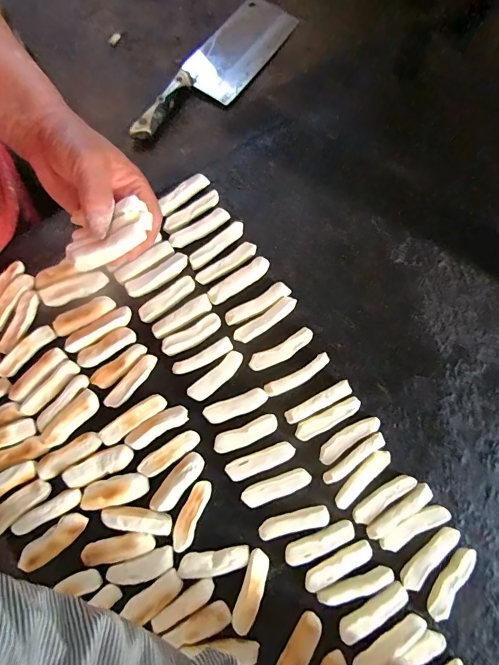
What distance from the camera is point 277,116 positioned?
498mm

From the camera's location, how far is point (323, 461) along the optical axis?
1.281ft

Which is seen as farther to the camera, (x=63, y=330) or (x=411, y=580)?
(x=63, y=330)

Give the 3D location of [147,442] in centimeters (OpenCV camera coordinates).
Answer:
(-10.3, 11.0, 40.4)

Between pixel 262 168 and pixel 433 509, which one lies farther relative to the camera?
pixel 262 168

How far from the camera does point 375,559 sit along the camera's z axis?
1.228 feet

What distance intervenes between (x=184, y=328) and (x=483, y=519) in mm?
351

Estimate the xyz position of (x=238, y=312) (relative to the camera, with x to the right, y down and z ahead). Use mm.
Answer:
(-12, -22, 421)

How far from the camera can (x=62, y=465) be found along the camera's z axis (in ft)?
1.311

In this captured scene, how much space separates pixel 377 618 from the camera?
36.0 cm

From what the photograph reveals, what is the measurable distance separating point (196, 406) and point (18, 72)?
0.327 m

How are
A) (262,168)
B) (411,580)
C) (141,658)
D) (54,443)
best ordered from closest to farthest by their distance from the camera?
1. (141,658)
2. (411,580)
3. (54,443)
4. (262,168)

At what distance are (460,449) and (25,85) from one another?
510 mm

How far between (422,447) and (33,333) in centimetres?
42.6

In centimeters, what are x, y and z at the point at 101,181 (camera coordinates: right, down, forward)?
(-11.6, -11.9, 30.6)

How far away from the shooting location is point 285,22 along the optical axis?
1.880ft

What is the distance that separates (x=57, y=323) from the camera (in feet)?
1.404

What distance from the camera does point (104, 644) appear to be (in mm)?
239

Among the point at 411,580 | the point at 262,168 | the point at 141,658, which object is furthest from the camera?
the point at 262,168

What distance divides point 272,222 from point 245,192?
50mm

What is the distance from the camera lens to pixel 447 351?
414 mm

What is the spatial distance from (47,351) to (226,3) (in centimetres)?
57.1

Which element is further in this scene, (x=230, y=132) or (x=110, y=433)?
(x=230, y=132)
